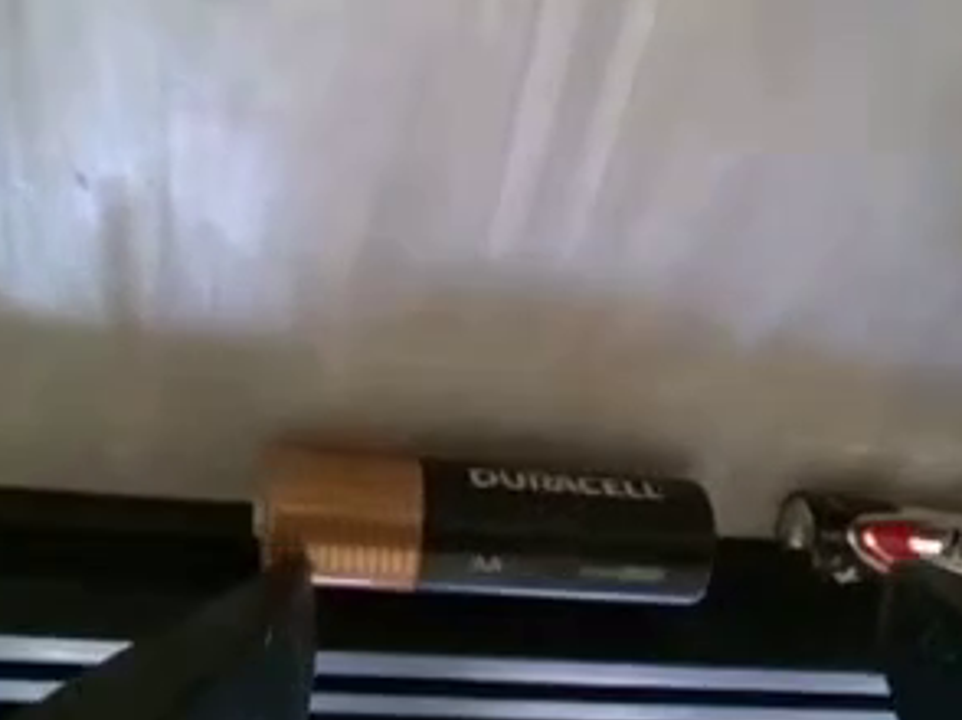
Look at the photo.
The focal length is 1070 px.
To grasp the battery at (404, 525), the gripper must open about 0.013 m.
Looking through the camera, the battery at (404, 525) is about 0.108 m away.
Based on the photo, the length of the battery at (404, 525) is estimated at 0.049 m.
